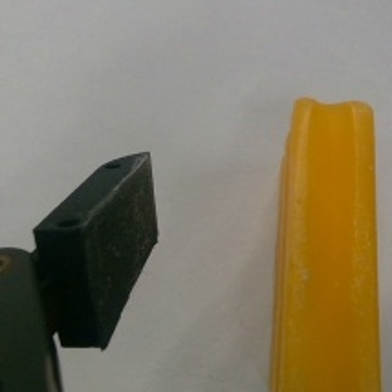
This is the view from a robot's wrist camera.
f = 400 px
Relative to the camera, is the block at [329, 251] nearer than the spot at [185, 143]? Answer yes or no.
Yes
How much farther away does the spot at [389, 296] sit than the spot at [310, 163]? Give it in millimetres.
46
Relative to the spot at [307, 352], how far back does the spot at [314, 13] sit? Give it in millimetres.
110
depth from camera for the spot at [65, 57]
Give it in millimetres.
233
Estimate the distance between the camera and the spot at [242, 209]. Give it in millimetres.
195
